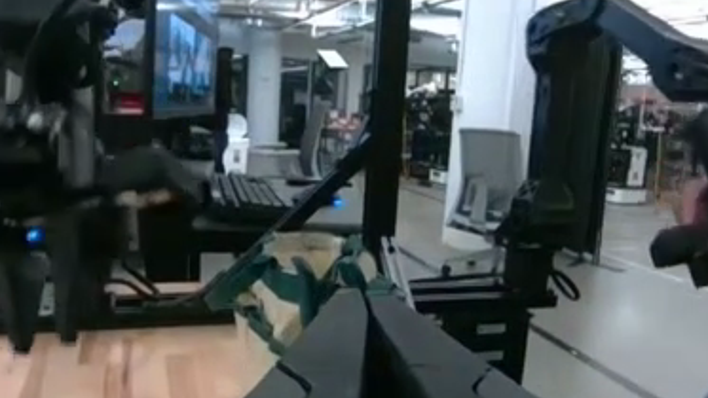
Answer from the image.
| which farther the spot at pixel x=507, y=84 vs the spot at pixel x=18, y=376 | The spot at pixel x=507, y=84 |
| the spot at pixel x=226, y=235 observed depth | 1132 millimetres |
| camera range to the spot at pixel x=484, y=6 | 3620 millimetres |
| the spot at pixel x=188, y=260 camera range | 1133 millimetres |
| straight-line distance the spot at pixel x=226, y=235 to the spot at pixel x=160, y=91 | 290 millimetres |
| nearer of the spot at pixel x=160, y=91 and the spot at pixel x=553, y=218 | The spot at pixel x=553, y=218 |
